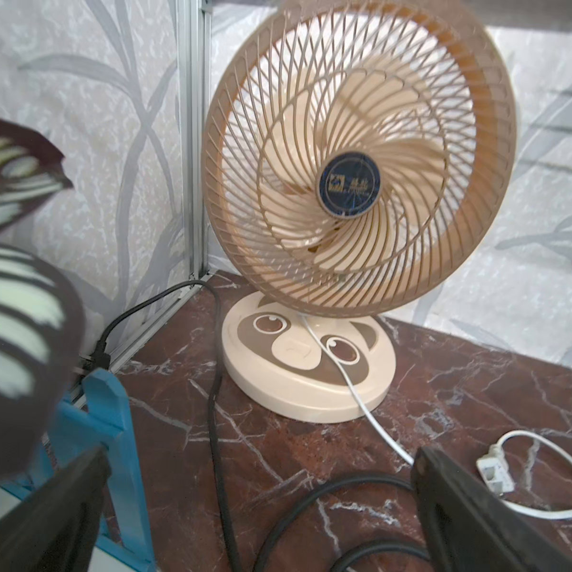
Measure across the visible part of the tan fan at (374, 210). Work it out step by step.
Actual size: about 22.8 cm
Endpoints: (207, 210), (496, 210)
Apparent size = 496 - 207 = 289 px
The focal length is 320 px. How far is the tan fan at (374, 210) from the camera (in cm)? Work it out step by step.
Depth = focal length * actual size / apparent size = 320 * 22.8 / 289 = 25.2 cm
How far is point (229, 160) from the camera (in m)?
0.254
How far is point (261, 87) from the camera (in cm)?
23.1
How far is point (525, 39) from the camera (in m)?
0.343
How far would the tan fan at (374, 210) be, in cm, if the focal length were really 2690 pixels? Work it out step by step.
Depth = focal length * actual size / apparent size = 2690 * 22.8 / 289 = 212.2 cm
